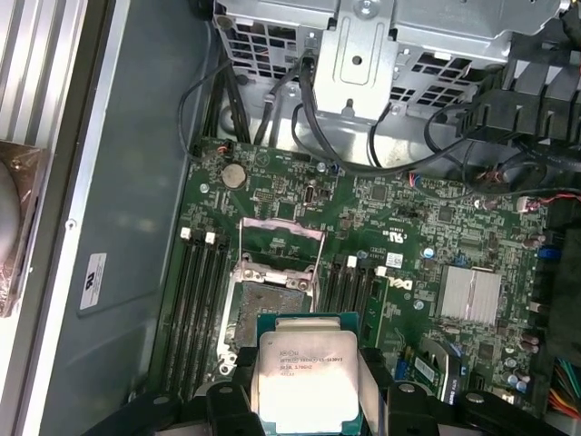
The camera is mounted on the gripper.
[request] Checking: how far is the cpu cover at (282, 225) from my camera right now?
[reply] Around 11.9 in
[request] What's nearer the camera in this picture, the point at (64, 400) or the point at (217, 191)?
[reply] The point at (64, 400)
[request] Guess how far the point at (483, 279) is from the lens.
[reply] Around 11.4 in
[request] Of the point at (98, 292) and the point at (158, 372), which sits deeper in the scene?
[reply] The point at (158, 372)
[request] Which object has the greater depth, the point at (73, 373) or the point at (408, 60)?
[reply] The point at (408, 60)
[request] how far the point at (408, 60) from the cpu cover at (282, 225)
[reply] Around 6.1 in
[request] Could you work out the distance between the point at (73, 373) and the point at (98, 292)?
[reply] Around 1.7 in
